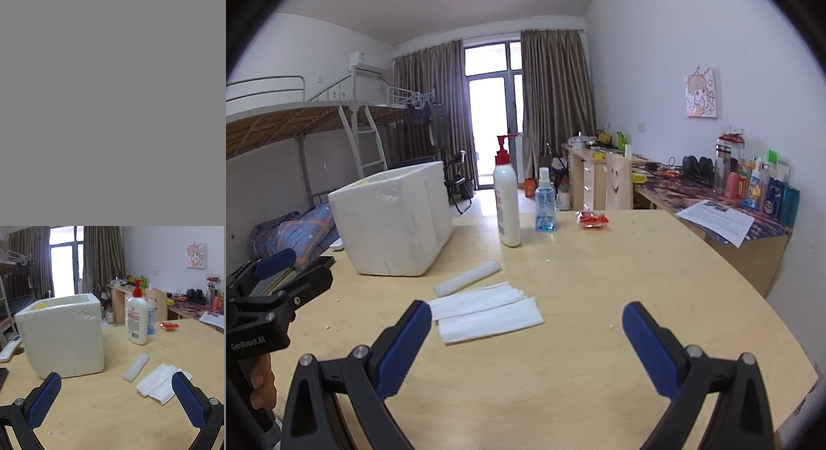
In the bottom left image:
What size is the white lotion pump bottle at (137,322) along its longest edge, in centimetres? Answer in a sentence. I'd guess 19.0 cm.
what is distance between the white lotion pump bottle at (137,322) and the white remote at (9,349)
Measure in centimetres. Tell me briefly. About 43.4 cm.
